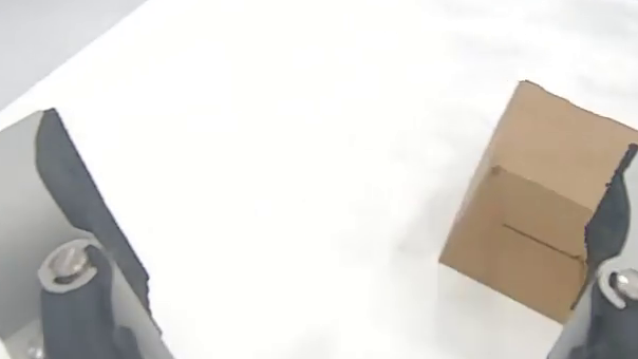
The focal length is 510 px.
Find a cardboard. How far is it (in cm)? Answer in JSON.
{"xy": [551, 155], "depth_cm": 24.3}
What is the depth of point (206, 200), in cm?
28.4
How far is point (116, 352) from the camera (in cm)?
6.8
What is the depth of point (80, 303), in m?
0.070
